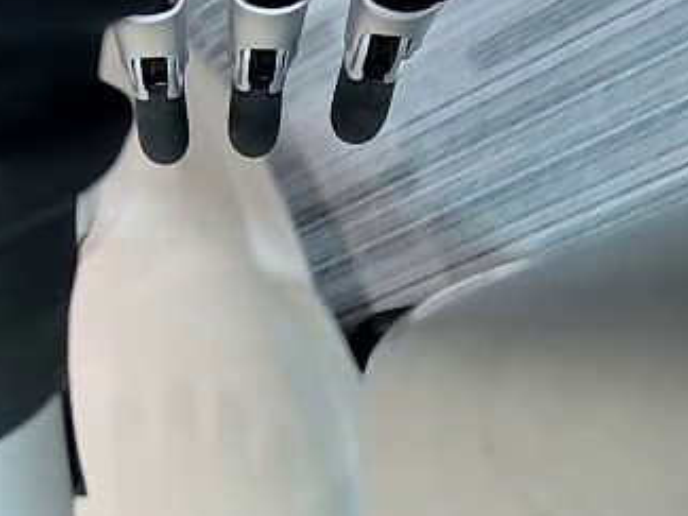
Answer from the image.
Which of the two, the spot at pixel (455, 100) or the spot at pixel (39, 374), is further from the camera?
The spot at pixel (455, 100).
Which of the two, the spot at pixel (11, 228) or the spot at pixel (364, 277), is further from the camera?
The spot at pixel (364, 277).
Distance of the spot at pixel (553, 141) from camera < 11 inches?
No.
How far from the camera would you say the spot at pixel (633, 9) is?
23.1 inches.
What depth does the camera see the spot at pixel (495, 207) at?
23.5 inches.
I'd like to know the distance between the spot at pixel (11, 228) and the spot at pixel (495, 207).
22.3 inches.
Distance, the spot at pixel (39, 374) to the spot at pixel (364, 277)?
21.4 inches.
